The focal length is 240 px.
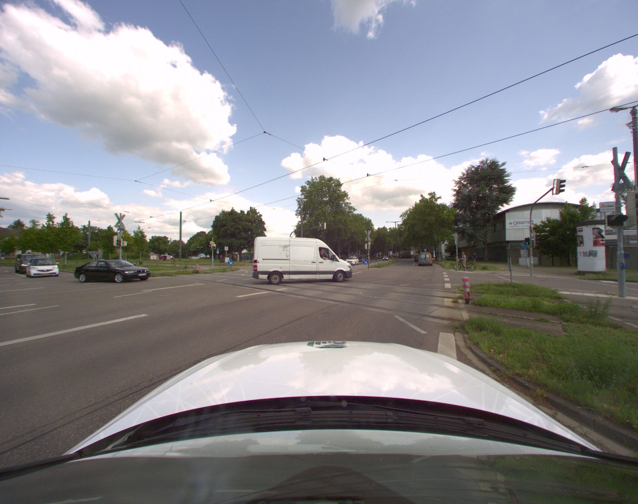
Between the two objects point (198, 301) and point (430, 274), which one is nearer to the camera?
point (198, 301)

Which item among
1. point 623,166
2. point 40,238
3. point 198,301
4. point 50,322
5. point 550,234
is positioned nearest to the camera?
point 50,322

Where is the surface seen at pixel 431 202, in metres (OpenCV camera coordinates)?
(19.75, -8.67, 43.79)

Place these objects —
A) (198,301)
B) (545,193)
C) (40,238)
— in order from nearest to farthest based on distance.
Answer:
(198,301) < (545,193) < (40,238)

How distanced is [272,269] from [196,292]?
390cm

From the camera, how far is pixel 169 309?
6722 mm

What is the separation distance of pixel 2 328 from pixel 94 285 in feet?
31.4

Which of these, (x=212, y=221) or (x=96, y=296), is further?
(x=212, y=221)

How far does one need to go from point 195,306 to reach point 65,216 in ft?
122

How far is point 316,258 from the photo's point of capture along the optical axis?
13471 millimetres

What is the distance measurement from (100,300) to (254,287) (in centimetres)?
551

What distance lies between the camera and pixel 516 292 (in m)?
9.13

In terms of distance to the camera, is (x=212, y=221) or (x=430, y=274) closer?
(x=430, y=274)

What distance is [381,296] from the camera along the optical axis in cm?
867

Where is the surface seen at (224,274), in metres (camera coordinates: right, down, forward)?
(-8.49, 2.00, 20.50)

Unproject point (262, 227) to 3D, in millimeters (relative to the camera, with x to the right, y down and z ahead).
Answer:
(-14610, -5452, 57488)

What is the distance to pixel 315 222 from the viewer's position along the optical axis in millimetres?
46096

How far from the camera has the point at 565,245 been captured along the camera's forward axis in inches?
1063

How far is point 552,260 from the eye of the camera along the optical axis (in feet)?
103

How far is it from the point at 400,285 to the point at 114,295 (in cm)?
1228

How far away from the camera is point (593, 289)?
9.94 m

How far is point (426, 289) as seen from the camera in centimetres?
1046

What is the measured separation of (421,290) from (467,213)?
125 ft
